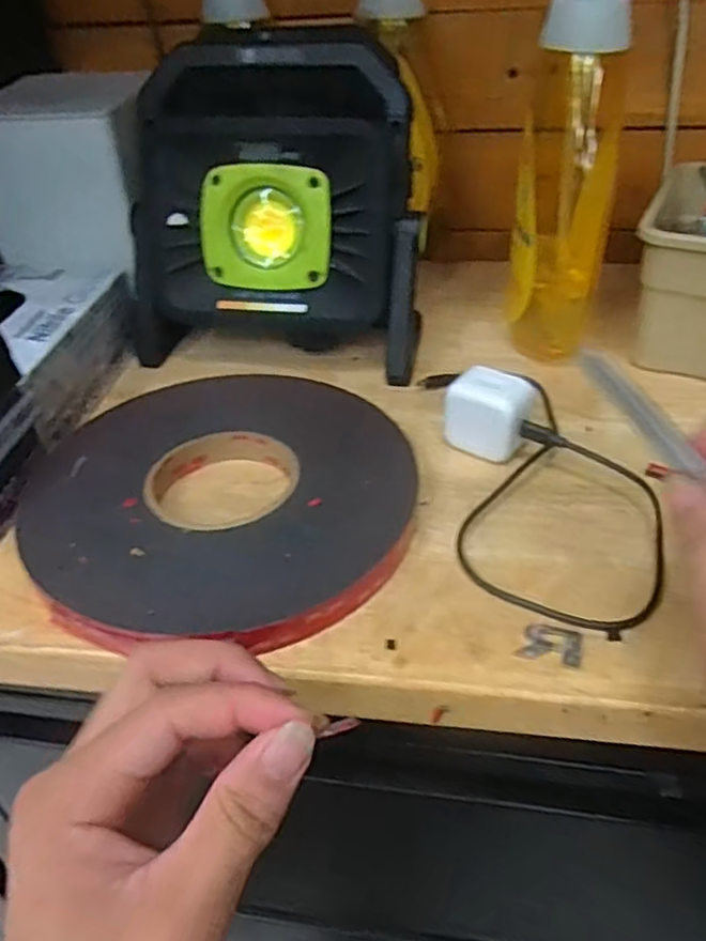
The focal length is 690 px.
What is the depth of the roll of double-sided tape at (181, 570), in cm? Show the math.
Edges: (17, 512), (415, 512)
True span ≈ 22.0 cm
Apparent span = 415 - 17 = 398 px
Depth = focal length * true span / apparent span = 690 * 22.0 / 398 = 38.1 cm
